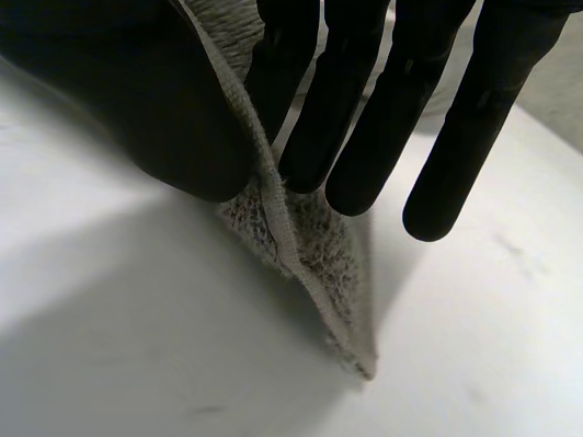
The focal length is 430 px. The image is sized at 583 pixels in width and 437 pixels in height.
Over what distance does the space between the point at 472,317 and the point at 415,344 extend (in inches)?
1.62

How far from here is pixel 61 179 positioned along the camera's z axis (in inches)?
5.21

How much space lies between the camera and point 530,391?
0.530 feet

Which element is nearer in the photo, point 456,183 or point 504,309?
point 456,183

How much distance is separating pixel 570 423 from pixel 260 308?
129mm

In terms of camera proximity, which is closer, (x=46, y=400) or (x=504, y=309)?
(x=46, y=400)

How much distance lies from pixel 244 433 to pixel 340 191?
0.235 feet

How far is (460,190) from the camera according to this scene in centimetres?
12.1

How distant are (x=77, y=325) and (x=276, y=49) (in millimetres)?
94

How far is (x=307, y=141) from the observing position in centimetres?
13.4

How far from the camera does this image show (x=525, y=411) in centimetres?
15.2

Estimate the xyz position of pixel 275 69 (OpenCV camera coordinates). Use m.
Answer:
(-0.005, -0.045, 0.132)

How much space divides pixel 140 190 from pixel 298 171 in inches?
2.09

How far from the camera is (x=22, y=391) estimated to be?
0.293ft

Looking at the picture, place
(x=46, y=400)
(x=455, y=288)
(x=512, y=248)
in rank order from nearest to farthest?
(x=46, y=400)
(x=455, y=288)
(x=512, y=248)

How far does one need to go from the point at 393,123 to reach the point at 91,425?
4.31 inches

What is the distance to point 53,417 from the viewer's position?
88 mm

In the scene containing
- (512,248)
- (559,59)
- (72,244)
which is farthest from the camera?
(559,59)

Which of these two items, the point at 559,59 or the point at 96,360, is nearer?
the point at 96,360

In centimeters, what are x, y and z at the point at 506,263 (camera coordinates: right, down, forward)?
(11.3, 2.3, 22.3)

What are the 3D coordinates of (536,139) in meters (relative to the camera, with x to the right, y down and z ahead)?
(0.265, -0.085, 0.462)

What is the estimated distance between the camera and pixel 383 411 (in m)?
0.126

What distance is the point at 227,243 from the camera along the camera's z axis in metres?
0.144
